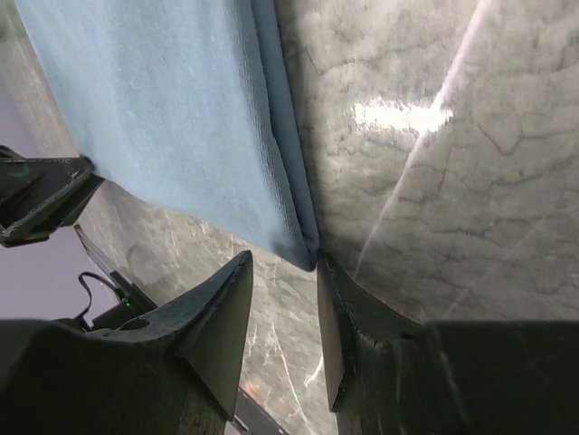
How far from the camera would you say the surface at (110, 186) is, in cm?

35.8 cm.

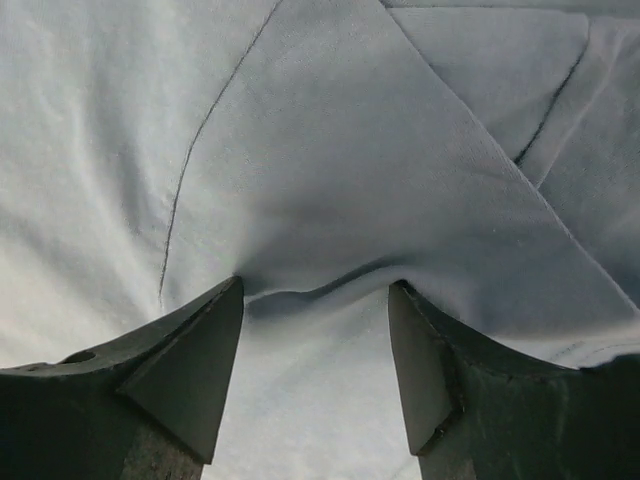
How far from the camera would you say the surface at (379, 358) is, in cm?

16.8 cm.

